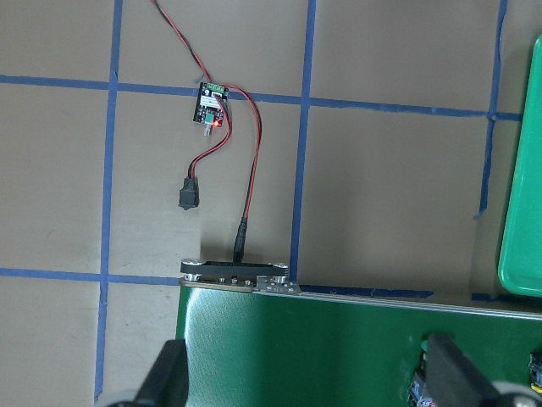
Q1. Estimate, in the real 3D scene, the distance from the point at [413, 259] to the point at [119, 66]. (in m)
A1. approx. 0.448 m

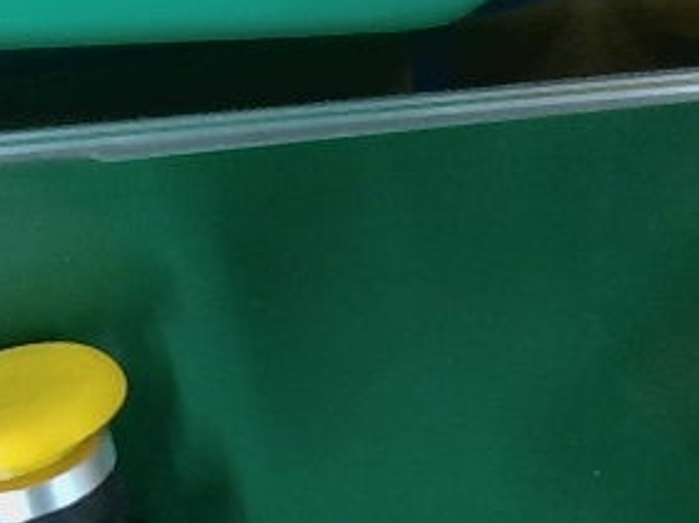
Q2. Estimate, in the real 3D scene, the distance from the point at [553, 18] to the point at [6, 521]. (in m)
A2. approx. 0.166 m

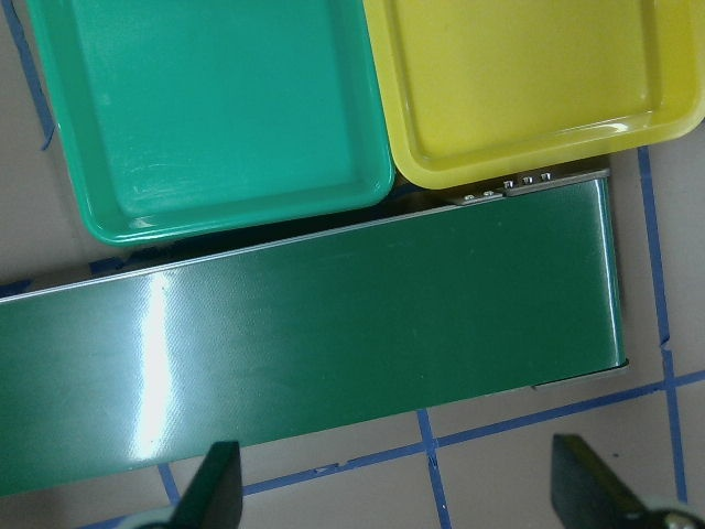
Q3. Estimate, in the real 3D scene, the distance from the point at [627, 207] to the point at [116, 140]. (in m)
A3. approx. 0.438 m

